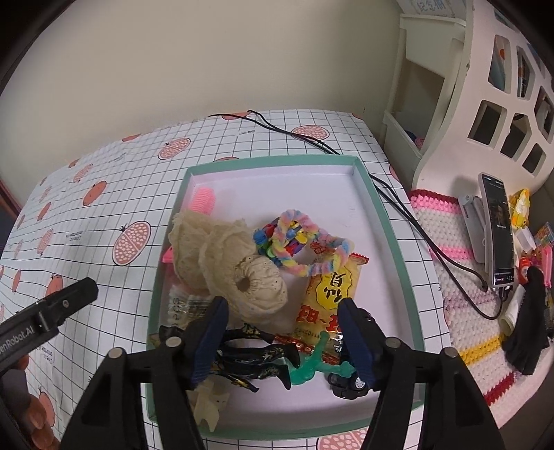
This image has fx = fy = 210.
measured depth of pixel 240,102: 41 cm
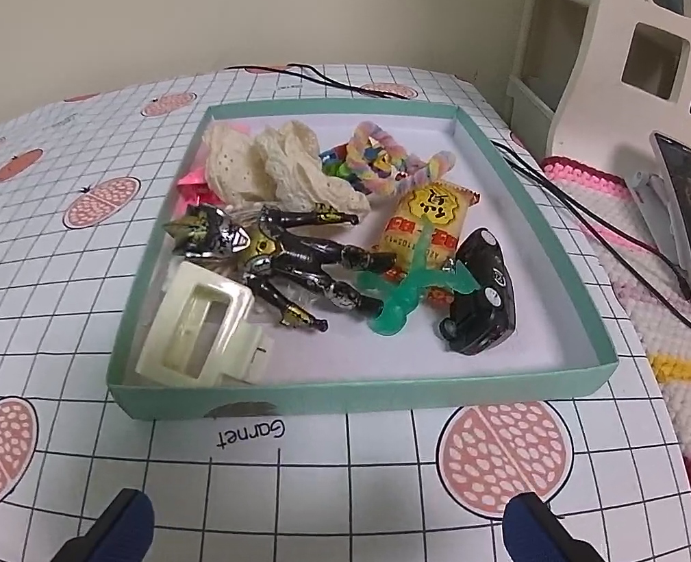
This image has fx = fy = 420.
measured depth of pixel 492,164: 30 cm
